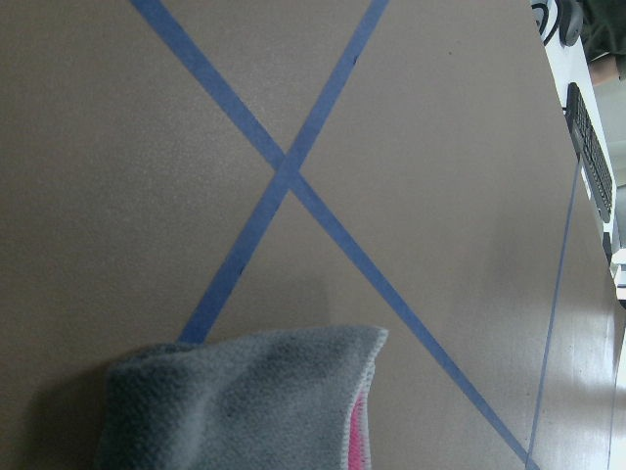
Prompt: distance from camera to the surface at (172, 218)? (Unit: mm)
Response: 159 mm

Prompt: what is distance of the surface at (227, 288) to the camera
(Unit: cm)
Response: 17 cm

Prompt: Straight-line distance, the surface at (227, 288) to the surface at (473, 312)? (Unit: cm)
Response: 23 cm

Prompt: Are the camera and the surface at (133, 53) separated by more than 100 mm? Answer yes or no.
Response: Yes

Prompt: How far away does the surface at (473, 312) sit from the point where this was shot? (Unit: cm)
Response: 34 cm

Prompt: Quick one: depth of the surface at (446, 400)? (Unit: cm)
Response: 31 cm

